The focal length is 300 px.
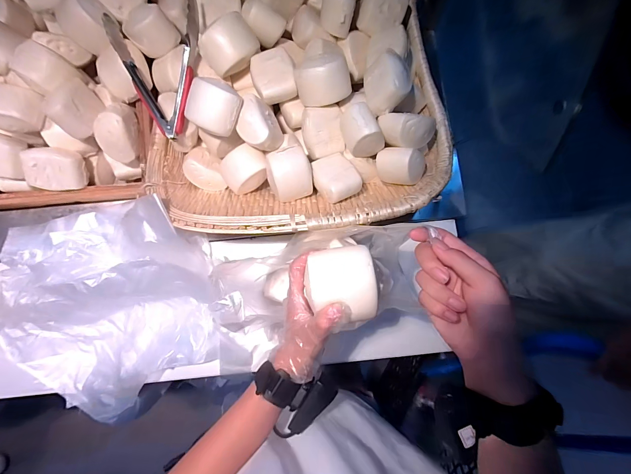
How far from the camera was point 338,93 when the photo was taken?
1.587 ft

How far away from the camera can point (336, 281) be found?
1.018ft

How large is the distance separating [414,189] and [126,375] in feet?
1.89

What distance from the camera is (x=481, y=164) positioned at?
115.4 centimetres

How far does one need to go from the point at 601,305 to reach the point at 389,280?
0.39 m

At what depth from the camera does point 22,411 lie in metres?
1.19

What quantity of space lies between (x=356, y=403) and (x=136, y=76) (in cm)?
64.2

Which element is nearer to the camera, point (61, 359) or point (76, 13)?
point (76, 13)

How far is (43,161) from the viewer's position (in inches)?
19.43

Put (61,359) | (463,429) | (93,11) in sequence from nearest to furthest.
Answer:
(463,429), (93,11), (61,359)

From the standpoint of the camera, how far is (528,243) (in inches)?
26.55

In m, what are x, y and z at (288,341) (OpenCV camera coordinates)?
(-0.031, 0.119, 0.348)

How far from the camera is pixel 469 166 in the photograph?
3.928 feet

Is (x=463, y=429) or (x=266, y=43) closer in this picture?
(x=463, y=429)

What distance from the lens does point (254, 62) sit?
1.612ft

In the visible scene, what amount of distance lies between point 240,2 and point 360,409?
0.70 metres

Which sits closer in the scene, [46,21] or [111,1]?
[111,1]

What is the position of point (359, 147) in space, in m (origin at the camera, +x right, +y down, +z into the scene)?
(0.069, -0.141, 0.479)

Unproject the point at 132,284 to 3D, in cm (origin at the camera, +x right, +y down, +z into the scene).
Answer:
(-30.2, 7.8, 50.4)

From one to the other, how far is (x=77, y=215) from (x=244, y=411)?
50.6cm

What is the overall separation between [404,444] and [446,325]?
234 millimetres

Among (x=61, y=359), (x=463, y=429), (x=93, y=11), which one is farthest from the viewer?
(x=61, y=359)

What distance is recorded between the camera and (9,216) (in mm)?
578
